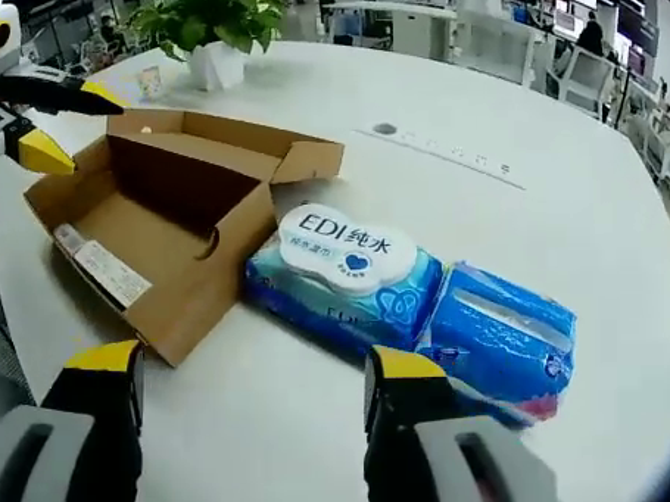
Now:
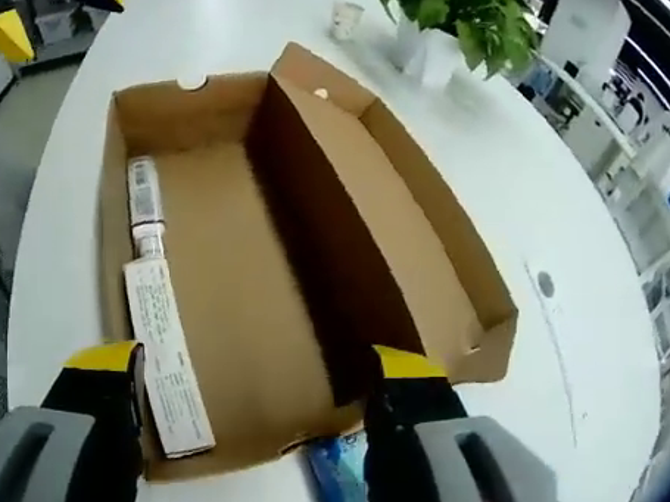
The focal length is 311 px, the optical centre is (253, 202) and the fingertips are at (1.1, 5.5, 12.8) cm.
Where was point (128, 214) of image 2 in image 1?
[66, 252]
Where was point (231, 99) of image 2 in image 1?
[94, 163]
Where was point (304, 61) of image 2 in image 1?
[125, 117]
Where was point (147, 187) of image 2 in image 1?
[71, 235]
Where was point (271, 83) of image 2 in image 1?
[111, 138]
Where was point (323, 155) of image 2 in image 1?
[169, 152]
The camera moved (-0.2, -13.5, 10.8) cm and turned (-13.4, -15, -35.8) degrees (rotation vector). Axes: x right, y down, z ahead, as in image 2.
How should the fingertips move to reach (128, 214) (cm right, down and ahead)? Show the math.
In image 1: (66, 252)
Lens distortion: too large to triangulate
Estimated depth ≈ 24.1 cm
Right of the camera ≈ -10.3 cm
Down from the camera ≈ 1.0 cm
Offset = (right, down, depth) - fingertips = (-10.3, 1.0, 24.1) - (1.1, 5.5, 12.8) = (-11.4, -4.5, 11.3) cm
Would closing now pinch that exact spot? no
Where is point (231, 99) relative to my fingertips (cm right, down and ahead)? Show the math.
In image 1: (94, 163)
Lens distortion: too large to triangulate
Estimated depth ≈ 29.3 cm
Right of the camera ≈ -2.1 cm
Down from the camera ≈ -10.2 cm
Offset = (right, down, depth) - fingertips = (-2.1, -10.2, 29.3) - (1.1, 5.5, 12.8) = (-3.2, -15.7, 16.5) cm
Would closing now pinch that exact spot? no
